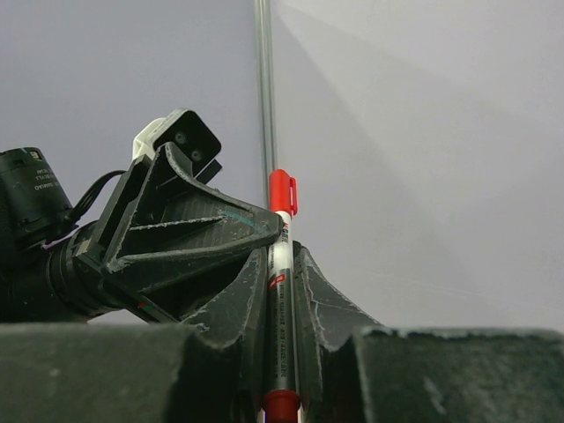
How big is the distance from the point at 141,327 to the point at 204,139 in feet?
0.887

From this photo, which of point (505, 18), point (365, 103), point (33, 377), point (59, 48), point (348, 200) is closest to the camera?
point (33, 377)

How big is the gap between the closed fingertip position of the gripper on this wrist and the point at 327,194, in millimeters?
762

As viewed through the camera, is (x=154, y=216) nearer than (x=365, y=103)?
Yes

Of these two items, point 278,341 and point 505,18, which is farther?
point 505,18

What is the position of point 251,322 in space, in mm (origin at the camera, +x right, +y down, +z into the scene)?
(-6, 24, 82)

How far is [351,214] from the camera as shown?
2.838ft

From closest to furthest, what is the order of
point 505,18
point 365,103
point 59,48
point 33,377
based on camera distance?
point 33,377 < point 505,18 < point 59,48 < point 365,103

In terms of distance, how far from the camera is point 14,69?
2.033 ft

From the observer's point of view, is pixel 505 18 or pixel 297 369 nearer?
pixel 297 369

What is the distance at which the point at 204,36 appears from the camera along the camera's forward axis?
0.849 m

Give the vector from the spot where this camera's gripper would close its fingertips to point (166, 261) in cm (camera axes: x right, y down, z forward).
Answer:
(-5.1, 0.5, 2.1)

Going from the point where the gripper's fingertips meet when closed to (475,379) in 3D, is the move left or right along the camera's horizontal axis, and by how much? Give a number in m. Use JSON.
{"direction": "right", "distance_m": 0.016}

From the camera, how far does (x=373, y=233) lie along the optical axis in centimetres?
83.5

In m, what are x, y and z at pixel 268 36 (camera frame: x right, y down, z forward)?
(-0.033, -0.427, 0.928)

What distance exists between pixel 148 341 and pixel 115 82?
2.619 feet

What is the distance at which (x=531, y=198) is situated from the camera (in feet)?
2.038

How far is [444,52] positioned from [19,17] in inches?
28.44

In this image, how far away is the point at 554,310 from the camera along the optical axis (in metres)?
0.624

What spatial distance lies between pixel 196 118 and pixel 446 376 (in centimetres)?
28.3

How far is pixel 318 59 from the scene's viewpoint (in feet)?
2.820

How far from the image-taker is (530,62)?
59.2 centimetres

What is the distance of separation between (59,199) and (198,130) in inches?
4.20

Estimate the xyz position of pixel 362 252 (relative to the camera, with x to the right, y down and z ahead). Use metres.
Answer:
(0.183, 0.093, 0.862)

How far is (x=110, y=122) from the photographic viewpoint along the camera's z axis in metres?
0.722

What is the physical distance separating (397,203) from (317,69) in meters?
0.355

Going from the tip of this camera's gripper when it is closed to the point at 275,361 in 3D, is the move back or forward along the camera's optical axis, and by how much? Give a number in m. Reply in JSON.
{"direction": "back", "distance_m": 0.050}
